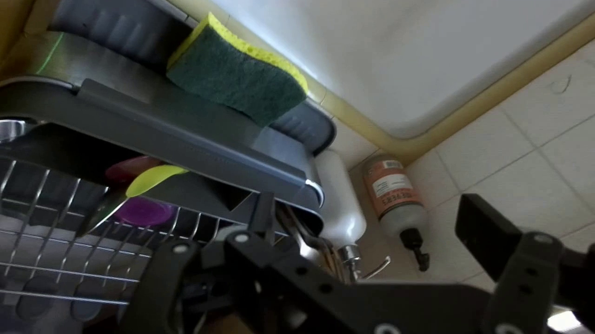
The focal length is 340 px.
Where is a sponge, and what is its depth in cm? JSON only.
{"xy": [224, 70], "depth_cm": 30.6}
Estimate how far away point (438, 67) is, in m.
0.531
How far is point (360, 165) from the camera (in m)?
0.558
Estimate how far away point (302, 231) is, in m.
0.379
